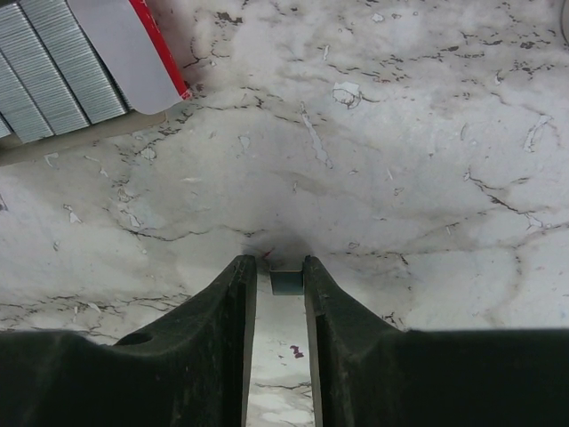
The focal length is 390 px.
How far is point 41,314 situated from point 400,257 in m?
0.164

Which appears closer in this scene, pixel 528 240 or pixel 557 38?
pixel 557 38

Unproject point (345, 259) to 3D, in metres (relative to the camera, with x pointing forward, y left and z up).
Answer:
(0.148, -0.023, -0.018)

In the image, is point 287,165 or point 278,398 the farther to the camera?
point 278,398

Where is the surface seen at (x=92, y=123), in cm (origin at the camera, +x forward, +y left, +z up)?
(12.0, 5.9, 2.8)

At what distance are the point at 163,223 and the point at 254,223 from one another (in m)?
0.035

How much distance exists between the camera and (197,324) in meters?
0.082

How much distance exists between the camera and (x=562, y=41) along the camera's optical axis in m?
0.101

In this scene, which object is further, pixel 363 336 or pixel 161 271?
pixel 161 271

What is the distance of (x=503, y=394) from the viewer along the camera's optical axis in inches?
1.19

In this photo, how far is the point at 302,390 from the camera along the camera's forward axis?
0.199 m

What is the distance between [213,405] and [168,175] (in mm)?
83

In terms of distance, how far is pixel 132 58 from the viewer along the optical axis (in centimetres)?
10.0

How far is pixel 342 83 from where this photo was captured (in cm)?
11.2

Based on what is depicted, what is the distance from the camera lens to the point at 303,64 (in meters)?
0.110

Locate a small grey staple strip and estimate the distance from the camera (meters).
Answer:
(286, 283), 0.154 meters

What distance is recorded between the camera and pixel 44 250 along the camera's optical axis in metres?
0.158

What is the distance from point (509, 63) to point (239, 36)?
75 mm
